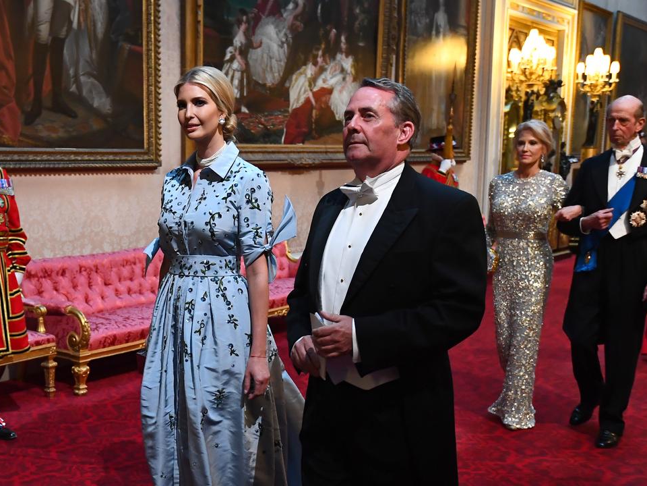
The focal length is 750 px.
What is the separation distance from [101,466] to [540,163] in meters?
3.21

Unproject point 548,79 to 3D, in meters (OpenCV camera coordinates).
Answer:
(3.09, -2.25, 10.29)

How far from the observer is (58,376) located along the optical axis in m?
5.80

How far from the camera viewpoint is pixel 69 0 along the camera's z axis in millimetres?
5706

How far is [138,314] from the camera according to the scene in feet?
19.2

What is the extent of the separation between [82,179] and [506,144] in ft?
23.1

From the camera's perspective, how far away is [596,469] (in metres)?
4.08

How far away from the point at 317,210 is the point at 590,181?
2427 millimetres

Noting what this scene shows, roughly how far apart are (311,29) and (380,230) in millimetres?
6060

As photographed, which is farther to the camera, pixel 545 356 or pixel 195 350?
pixel 545 356

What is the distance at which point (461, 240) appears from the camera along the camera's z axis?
6.90 ft

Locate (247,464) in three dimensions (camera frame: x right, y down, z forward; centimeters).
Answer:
(-28, 82, 282)

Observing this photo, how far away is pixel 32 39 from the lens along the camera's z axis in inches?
217

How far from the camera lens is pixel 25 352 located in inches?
185

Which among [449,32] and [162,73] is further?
[449,32]

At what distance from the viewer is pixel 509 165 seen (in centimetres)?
1130

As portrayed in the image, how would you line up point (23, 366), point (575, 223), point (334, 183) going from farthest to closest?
1. point (334, 183)
2. point (23, 366)
3. point (575, 223)

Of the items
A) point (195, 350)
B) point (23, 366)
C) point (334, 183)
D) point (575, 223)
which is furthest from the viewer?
point (334, 183)

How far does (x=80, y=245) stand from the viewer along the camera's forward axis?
613 cm

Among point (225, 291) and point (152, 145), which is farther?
point (152, 145)

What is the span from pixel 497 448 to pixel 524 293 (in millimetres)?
935

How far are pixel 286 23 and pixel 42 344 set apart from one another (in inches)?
158

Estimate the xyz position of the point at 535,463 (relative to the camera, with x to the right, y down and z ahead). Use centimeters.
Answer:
(118, 122, 415)
